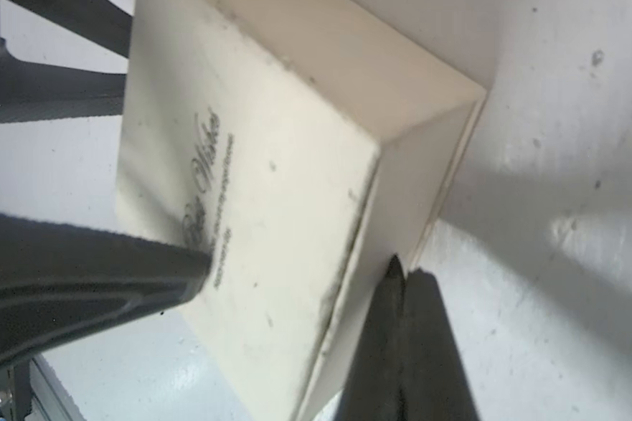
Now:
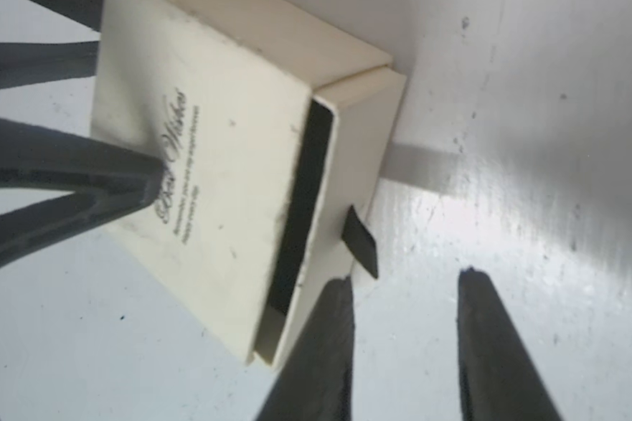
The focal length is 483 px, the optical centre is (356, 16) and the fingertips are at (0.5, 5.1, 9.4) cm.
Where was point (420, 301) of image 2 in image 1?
[496, 397]
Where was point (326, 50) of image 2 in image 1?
[399, 81]
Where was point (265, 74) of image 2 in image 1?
[317, 115]
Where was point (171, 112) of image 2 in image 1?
[203, 135]
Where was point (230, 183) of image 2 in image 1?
[268, 237]
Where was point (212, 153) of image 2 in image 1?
[248, 195]
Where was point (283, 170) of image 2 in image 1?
[335, 243]
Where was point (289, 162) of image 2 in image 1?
[343, 235]
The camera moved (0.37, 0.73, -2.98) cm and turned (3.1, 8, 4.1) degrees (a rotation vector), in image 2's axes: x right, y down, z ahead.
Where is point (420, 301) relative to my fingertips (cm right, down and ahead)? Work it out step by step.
In image 1: (496, 397)
Lens distortion: small
With the camera's turn undone = (496, 397) rotated by (-3.1, -8, -4.1) degrees = (458, 418)
Parallax in y = 418 − 301 = 117 px
Pixels from centre = 418 − 16 = 402 px
Depth = (focal length × move down − pixels from centre × move ahead) / parallax = (483 × 0.73 − 402 × (-2.98)) / 117 = (352.59 − (-1197.96)) / 117 = 1550.55 / 117 = 13.3 cm
Right of the camera ≈ 1.7 cm
Down from the camera ≈ 7.4 cm
From the fingertips = (right, down, depth) − fingertips = (1.7, 7.4, 13.3) − (0.5, 5.1, 9.4) = (1.2, 2.3, 3.9) cm
Between the fingers? no
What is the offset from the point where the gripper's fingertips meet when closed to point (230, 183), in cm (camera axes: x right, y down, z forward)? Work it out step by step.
In image 1: (268, 237)
Lens distortion: small
With the camera's turn undone = (268, 237) rotated by (-3.1, -8, -4.1) degrees = (211, 286)
Parallax in y = 286 − 183 = 103 px
Pixels from centre = 286 − 16 = 270 px
Depth = (focal length × move down − pixels from centre × move ahead) / parallax = (483 × 0.73 − 270 × (-2.98)) / 103 = (352.59 − (-804.6)) / 103 = 1157.19 / 103 = 11.2 cm
Right of the camera ≈ -2.9 cm
Down from the camera ≈ 3.6 cm
From the fingertips = (right, down, depth) − fingertips = (-2.9, 3.6, 11.2) − (0.5, 5.1, 9.4) = (-3.4, -1.5, 1.8) cm
Between the fingers? no
